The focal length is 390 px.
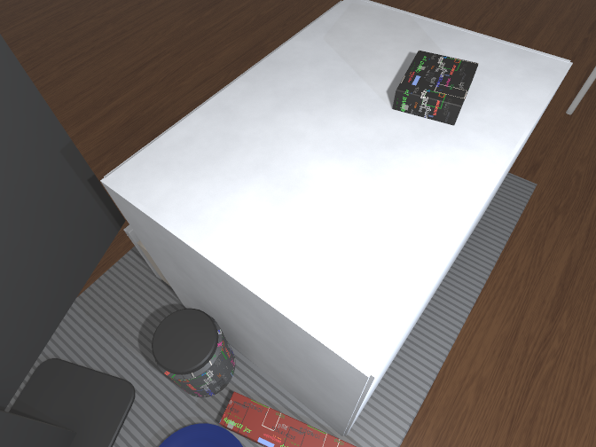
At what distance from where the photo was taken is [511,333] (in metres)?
1.385

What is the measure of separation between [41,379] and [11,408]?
0.050 m

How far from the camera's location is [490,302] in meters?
1.454

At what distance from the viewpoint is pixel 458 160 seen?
398 mm

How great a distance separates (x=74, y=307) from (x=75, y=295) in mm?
169

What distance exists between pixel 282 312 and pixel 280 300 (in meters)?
0.011

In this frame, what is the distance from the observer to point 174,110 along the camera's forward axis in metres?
2.163

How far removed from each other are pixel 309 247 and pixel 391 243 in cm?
7.2

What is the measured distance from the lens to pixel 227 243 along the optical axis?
1.147ft

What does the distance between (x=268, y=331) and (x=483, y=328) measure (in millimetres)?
1256

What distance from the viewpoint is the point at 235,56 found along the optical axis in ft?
8.032

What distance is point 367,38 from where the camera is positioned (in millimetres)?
534

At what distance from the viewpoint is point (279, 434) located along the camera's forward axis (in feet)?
1.669

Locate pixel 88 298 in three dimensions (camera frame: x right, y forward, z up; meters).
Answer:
(-0.365, 0.672, -0.130)

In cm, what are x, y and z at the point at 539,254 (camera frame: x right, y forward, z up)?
(95.4, 156.5, -12.1)

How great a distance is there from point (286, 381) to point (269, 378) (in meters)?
0.071

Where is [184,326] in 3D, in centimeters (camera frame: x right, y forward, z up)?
(-14.6, 50.0, -13.3)

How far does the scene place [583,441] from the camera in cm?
119.2
